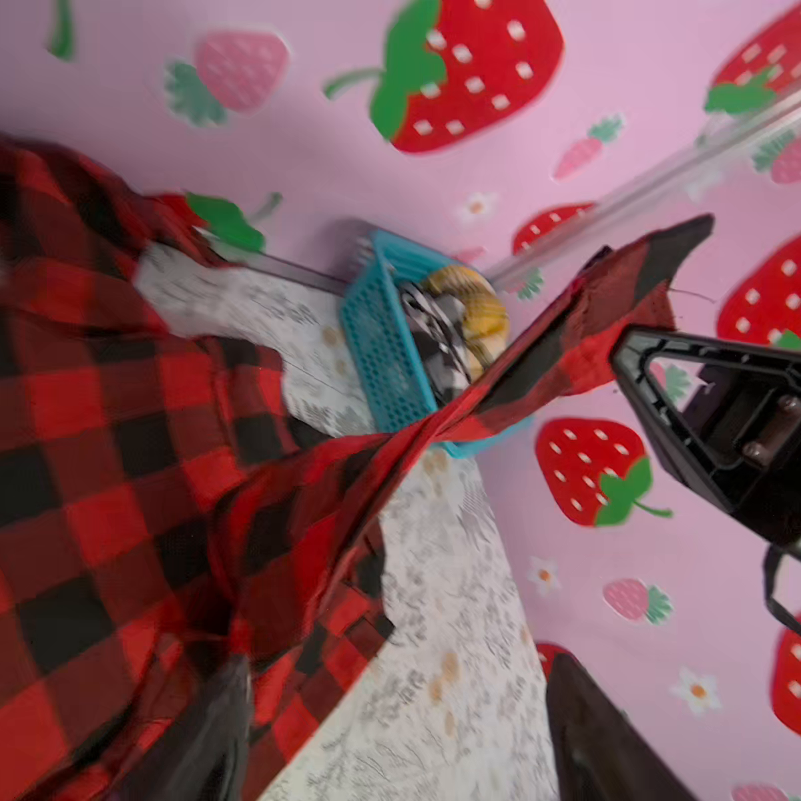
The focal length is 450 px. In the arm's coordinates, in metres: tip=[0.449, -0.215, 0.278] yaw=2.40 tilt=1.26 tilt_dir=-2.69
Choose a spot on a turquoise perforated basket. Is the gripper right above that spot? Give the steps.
Turquoise perforated basket: pixel (376, 332)
Where the gripper would land: (24, 731)
Gap right in the image ≈ 0.179 m
Gap up in the image ≈ 0.364 m
Image right, in the arm's axes = (cos(yaw), sin(yaw)) = (cos(2.40), sin(2.40)) = (-0.737, 0.675)
Image up, in the arm's axes = (-sin(yaw), cos(yaw)) = (-0.675, -0.737)
Move = gap right × image right + gap up × image up = 0.179 × (-0.737, 0.675) + 0.364 × (-0.675, -0.737) = (-0.378, -0.147) m
New position = tip + move = (0.449, -0.215) + (-0.378, -0.147) = (0.071, -0.362) m
Distance to move = √((-0.378)² + (-0.147)²) = 0.406 m
Lined up (within 0.02 m)? 0.406 ≥ 0.02, so no
